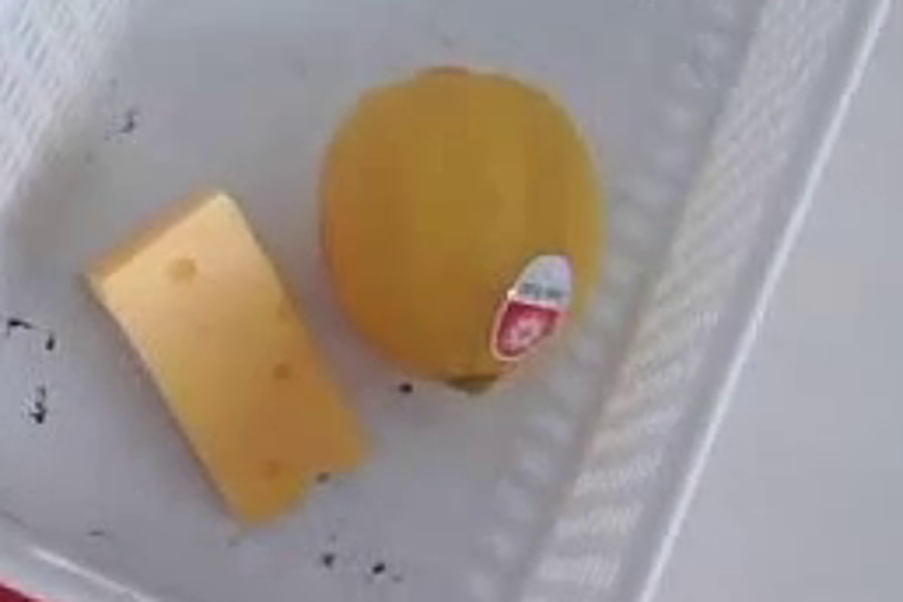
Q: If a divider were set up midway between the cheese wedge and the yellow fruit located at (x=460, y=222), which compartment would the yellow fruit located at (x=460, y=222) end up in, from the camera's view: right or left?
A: Right
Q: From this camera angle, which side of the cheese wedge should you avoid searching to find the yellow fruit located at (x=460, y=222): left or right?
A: Left
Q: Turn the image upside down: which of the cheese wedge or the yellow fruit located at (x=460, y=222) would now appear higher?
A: The cheese wedge
